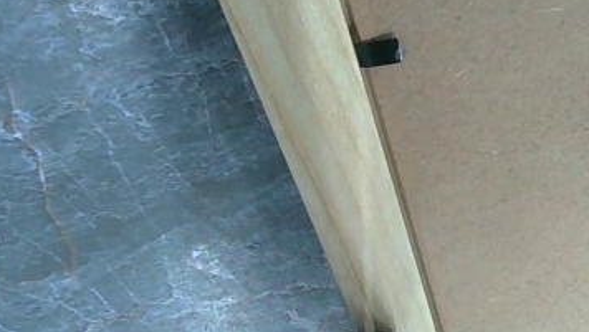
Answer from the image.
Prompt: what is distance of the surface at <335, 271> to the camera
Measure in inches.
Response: 5.3 in.

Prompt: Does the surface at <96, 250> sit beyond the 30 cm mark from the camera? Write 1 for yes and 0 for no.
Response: 0

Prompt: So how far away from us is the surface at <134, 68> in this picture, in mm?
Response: 119 mm.

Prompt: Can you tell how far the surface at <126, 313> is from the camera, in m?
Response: 0.152 m.

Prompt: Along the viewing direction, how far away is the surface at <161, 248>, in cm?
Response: 14.2 cm.

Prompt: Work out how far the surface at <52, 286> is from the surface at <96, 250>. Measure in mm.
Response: 13 mm.

